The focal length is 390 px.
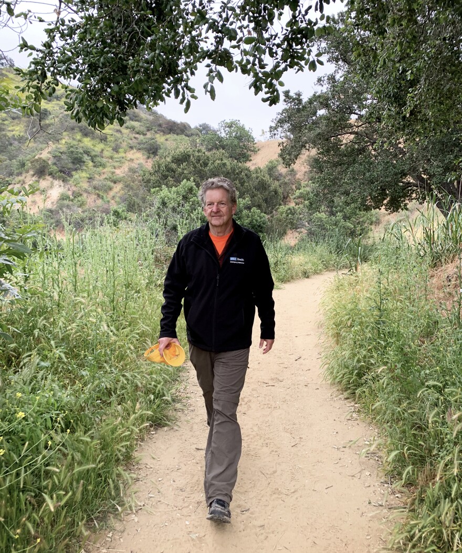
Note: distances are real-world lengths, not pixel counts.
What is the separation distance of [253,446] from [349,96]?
12.4m

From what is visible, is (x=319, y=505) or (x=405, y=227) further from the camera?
(x=405, y=227)

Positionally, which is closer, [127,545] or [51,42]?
[127,545]

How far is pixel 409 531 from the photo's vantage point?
7.07 ft

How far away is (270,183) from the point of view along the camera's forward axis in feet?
79.6

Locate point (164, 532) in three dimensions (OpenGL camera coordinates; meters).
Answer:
(-0.40, -1.52, -2.33)

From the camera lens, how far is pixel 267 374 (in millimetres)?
4938

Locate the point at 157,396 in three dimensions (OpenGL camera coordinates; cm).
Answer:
(-69, -113, -370)

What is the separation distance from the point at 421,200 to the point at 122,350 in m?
9.63

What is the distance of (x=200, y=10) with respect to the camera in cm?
259

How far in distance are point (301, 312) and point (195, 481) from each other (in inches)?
208

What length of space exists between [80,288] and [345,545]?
11.0ft

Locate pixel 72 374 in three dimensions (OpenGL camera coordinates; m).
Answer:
(-1.27, -0.79, -3.16)

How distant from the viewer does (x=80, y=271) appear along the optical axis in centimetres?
479

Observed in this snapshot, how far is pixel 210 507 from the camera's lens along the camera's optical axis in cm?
236

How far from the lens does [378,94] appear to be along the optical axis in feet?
22.5

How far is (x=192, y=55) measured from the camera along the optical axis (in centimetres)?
289

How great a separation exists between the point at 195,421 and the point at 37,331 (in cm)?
160

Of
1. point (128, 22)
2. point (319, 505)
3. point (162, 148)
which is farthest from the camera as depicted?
point (162, 148)

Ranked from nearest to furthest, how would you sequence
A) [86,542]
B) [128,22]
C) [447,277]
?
1. [86,542]
2. [128,22]
3. [447,277]

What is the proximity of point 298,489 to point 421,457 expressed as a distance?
849 millimetres

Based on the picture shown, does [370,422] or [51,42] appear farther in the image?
[370,422]

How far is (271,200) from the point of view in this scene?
78.7ft
